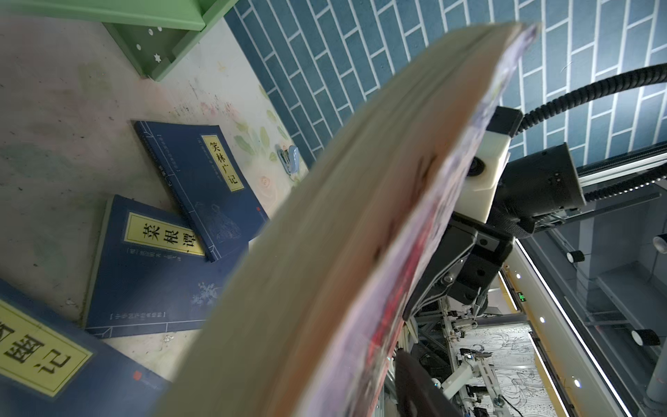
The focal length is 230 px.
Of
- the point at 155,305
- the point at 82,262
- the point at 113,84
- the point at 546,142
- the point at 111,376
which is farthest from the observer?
the point at 546,142

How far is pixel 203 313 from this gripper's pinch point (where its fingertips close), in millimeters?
261

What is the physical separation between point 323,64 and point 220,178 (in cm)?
42.3

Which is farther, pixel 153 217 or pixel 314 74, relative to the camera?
pixel 314 74

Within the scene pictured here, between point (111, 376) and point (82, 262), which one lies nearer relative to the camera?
point (111, 376)

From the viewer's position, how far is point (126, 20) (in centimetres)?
19.2

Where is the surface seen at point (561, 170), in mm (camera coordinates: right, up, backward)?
(198, 45, -195)

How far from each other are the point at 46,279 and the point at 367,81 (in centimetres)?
65.7

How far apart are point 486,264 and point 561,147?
12.9 centimetres

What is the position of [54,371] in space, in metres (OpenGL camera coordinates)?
(-0.203, -0.099, -0.174)

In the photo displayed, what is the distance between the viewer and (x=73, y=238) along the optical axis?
219 millimetres

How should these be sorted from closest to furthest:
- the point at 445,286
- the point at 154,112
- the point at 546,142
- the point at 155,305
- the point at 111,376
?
1. the point at 445,286
2. the point at 111,376
3. the point at 155,305
4. the point at 154,112
5. the point at 546,142

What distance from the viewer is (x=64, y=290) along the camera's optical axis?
206 mm

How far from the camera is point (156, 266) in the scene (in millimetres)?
263

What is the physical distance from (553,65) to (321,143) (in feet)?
1.815

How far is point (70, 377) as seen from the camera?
0.592 ft

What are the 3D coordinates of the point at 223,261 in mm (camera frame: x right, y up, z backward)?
(-147, -45, -341)

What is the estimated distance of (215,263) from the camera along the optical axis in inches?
12.96

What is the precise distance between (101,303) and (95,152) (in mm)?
151

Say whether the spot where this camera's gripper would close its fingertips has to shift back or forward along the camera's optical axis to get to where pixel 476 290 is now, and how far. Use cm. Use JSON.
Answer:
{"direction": "forward", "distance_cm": 7.0}

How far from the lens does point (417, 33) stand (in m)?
0.523

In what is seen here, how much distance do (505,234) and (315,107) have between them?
600mm

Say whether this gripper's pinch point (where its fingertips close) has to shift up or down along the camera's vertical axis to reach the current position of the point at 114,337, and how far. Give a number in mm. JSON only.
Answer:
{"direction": "down", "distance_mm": 44}

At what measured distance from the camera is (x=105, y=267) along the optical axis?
0.225 metres

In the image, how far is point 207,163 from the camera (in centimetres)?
35.7

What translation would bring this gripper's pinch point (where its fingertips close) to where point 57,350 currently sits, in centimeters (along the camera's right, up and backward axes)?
(-20.3, -3.5, -8.4)

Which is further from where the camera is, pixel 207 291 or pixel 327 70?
pixel 327 70
